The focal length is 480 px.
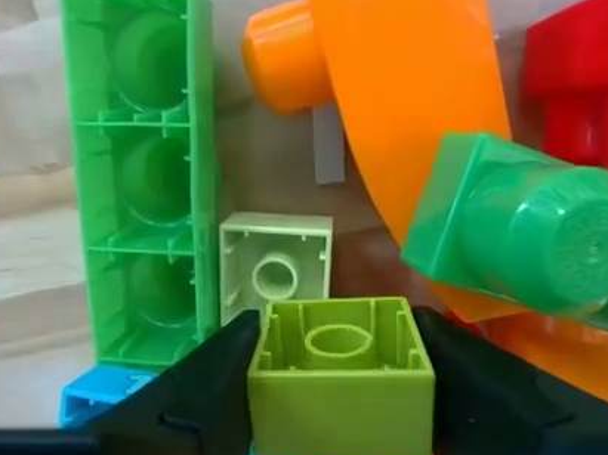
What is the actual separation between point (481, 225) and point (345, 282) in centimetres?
7.9

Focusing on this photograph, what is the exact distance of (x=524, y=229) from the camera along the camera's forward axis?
0.268 ft

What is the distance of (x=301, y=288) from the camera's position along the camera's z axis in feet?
0.45

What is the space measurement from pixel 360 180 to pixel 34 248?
12.0 centimetres

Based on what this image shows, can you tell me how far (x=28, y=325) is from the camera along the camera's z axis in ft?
0.59

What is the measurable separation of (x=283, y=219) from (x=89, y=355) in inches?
3.85

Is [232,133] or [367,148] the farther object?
[232,133]

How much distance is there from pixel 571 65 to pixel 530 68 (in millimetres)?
26

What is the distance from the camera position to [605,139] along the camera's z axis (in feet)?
0.32

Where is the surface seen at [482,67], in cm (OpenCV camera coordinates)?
(4.0, -3.6, 10.8)

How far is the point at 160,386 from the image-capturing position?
68mm

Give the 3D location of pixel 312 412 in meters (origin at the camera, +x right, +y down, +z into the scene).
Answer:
(0.001, 0.033, 0.083)

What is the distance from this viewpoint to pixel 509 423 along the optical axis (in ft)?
0.21

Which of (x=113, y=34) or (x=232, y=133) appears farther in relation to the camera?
(x=232, y=133)

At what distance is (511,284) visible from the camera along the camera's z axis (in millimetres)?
87

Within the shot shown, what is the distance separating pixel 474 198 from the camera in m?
0.09

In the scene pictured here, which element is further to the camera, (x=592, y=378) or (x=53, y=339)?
(x=53, y=339)
